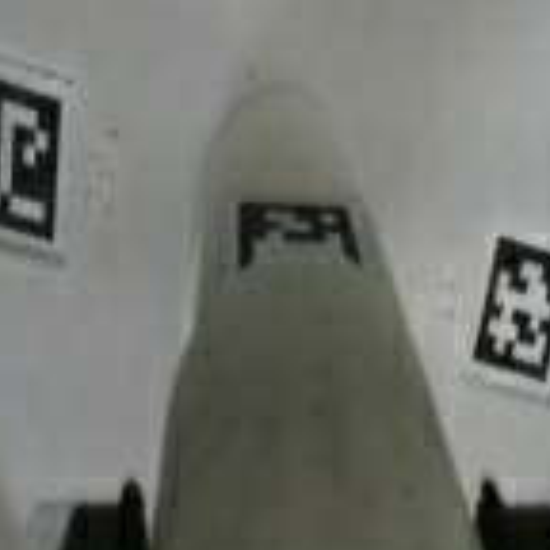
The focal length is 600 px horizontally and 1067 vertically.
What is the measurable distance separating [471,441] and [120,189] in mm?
97

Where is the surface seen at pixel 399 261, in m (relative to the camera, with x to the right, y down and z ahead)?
(0.030, -0.002, 0.148)

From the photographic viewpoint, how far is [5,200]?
0.139 meters

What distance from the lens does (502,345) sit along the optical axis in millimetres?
154

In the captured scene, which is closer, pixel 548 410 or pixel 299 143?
pixel 299 143

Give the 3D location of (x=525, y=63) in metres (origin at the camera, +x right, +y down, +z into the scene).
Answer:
(0.057, -0.027, 0.138)

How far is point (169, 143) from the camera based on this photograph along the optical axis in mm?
138

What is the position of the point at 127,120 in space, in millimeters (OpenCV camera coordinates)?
(-33, -20, 136)

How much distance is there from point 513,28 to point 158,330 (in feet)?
0.303

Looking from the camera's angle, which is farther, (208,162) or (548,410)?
(548,410)

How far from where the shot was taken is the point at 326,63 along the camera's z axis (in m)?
0.136

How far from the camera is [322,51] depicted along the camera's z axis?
135mm

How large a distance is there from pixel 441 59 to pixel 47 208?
9.3 cm

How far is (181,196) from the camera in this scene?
0.463 feet

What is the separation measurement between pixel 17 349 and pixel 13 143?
2.9 centimetres

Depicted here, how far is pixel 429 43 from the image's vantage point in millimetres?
136

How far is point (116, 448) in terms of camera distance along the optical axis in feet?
0.511

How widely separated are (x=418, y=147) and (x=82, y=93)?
0.077 metres

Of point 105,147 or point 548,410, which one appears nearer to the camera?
point 105,147

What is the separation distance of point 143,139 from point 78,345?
0.034m

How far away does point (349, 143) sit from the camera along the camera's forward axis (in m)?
0.140
